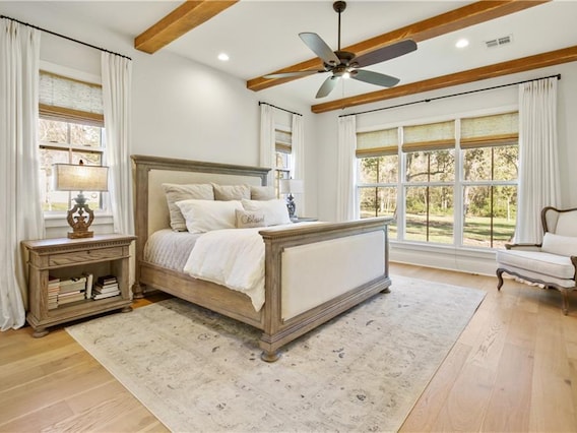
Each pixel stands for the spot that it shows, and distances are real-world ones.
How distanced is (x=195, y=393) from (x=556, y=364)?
2.41 metres

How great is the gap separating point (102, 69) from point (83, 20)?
492 millimetres

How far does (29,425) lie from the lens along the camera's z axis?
158 centimetres

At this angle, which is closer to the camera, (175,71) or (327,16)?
(327,16)

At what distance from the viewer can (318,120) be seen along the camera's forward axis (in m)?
6.41

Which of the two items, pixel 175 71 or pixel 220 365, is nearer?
pixel 220 365

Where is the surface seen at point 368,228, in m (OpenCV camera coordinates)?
(0.88, 0.13, 3.33)

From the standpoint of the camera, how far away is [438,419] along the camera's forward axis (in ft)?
5.10

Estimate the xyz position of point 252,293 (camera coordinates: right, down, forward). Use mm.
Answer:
(-257, 556, 2224)

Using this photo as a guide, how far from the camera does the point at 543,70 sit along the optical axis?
396 cm

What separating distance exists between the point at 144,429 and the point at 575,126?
212 inches

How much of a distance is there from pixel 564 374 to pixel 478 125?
374 centimetres

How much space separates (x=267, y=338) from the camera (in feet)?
7.15

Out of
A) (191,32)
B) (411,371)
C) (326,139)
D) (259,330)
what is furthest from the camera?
(326,139)

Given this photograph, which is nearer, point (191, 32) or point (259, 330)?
point (259, 330)

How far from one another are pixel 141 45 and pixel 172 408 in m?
3.62

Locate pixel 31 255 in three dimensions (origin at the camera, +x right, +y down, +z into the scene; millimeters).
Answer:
(-2176, 333, 2689)

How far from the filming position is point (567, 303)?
9.60ft

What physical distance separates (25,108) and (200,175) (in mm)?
1813

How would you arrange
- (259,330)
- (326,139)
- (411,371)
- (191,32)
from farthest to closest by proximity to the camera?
(326,139) → (191,32) → (259,330) → (411,371)

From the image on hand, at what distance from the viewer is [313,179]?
6358 millimetres

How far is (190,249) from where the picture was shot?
2.89 metres

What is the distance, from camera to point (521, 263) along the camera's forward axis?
343cm
